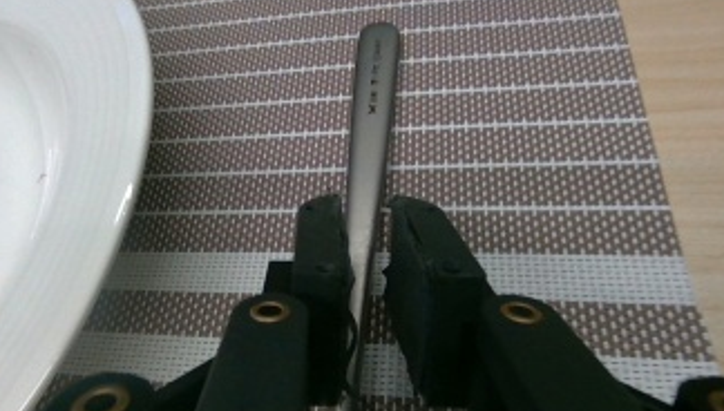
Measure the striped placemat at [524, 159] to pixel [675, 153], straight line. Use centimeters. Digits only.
3.6
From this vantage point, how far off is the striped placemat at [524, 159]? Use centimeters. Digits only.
13.0
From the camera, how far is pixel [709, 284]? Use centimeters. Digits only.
11.0
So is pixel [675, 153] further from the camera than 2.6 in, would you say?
yes
